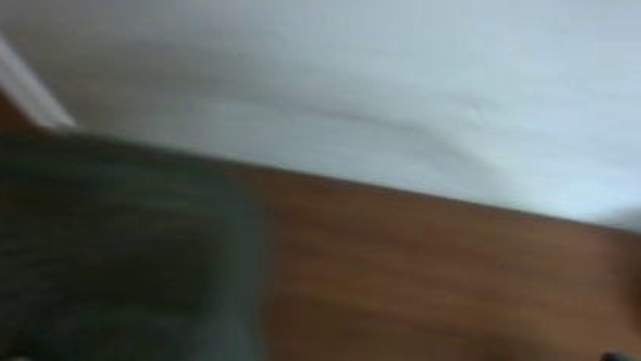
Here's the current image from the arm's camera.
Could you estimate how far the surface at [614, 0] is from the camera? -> That's 35.8 centimeters.
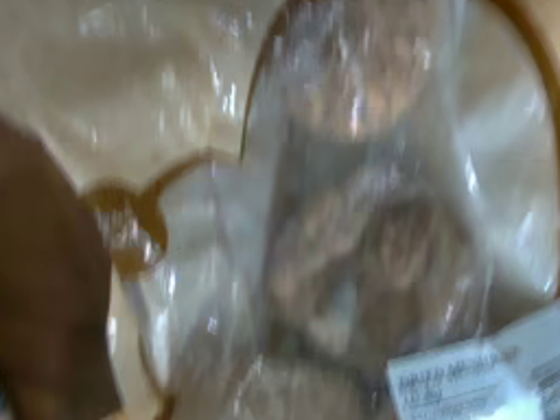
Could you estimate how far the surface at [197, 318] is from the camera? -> That's 16.1 centimeters.
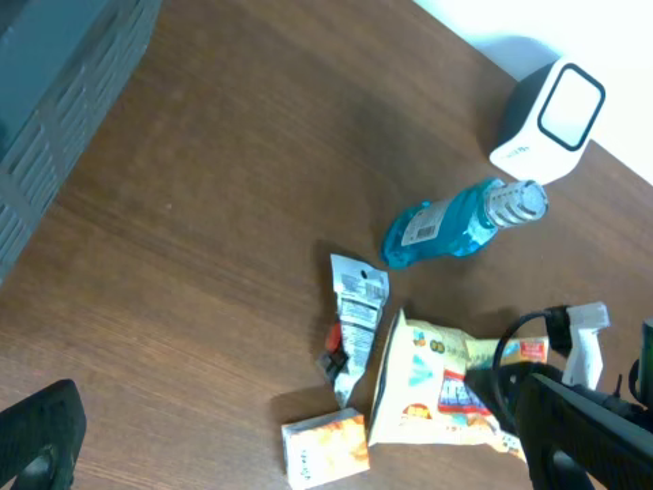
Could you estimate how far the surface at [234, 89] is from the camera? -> That's 43.1 centimeters.
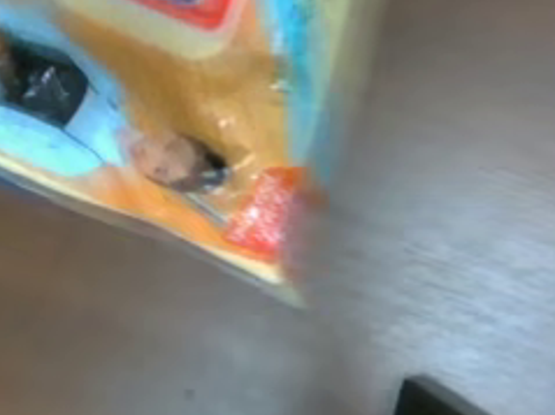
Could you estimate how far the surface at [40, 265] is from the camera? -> That's 25.2 centimeters.
